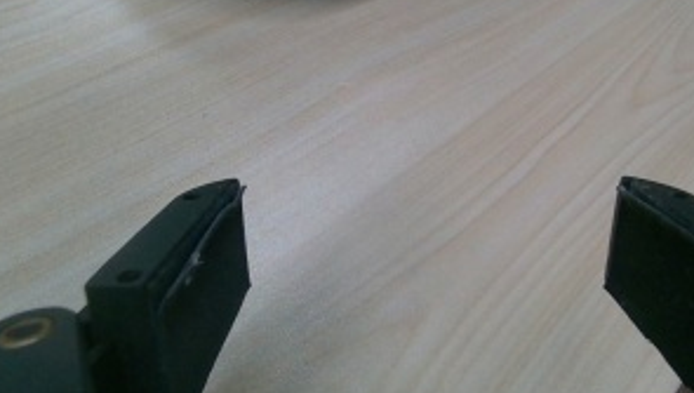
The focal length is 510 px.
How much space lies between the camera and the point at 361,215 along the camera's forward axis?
0.162m

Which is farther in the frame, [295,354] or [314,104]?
[314,104]

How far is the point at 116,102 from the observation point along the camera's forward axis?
16.2 centimetres

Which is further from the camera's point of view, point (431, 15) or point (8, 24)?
point (431, 15)

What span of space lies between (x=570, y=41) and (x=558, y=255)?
4.27 inches

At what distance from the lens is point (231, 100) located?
17.1 centimetres

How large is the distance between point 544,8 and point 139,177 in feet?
0.619

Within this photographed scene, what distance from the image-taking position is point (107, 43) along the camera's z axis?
0.562ft

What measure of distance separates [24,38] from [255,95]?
0.073 m

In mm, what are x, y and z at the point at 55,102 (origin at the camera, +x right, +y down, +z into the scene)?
(-88, -29, 158)

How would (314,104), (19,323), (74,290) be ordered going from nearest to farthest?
(19,323)
(74,290)
(314,104)

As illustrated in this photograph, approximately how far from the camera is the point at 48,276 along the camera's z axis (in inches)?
5.35

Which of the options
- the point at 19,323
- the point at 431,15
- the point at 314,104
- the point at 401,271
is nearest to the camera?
the point at 19,323

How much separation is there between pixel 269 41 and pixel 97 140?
6.8 centimetres

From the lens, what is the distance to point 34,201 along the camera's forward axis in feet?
0.472

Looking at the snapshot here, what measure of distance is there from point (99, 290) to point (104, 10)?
143 mm

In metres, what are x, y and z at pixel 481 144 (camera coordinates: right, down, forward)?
(0.049, -0.019, 0.184)

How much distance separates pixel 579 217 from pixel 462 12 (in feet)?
0.328

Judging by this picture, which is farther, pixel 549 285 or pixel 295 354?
pixel 549 285

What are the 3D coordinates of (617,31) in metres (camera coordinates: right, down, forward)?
(0.129, -0.079, 0.232)

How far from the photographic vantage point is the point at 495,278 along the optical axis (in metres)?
0.161

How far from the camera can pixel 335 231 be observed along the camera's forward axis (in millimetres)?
158

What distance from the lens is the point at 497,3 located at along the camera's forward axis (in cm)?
22.3
